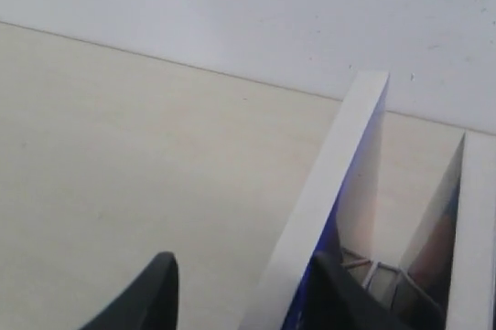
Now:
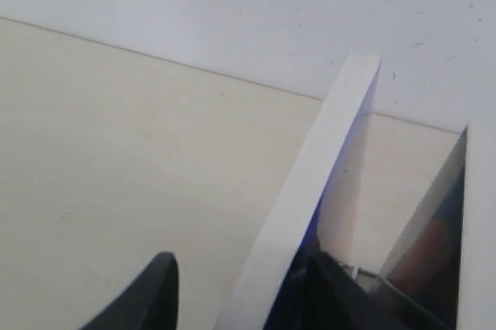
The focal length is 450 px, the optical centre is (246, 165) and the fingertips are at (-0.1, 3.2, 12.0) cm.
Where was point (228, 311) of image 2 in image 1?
[252, 308]
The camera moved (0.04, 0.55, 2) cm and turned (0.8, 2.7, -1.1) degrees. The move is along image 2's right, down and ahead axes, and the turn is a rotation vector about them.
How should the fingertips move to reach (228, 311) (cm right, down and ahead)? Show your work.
Same point in image 1: (252, 308)
Lens distortion: small
With the camera's turn undone = (252, 308) rotated by (-0.8, -2.7, 1.1) degrees = (228, 315)
Disparity in y = 315 - 311 = 4 px, too small to triangulate
Estimated depth ≈ 10.9 cm
Right of the camera = (x - centre x) * depth / focal length = (228 - 246) * 10.9 / 450 = -0.4 cm
Down from the camera = (y - centre y) * depth / focal length = (311 - 165) * 10.9 / 450 = 3.5 cm
Offset = (right, down, depth) - fingertips = (-0.4, 3.5, 10.9) - (-0.1, 3.2, 12.0) = (-0.3, 0.3, -1.1) cm
Would the fingertips close on that exact spot? yes
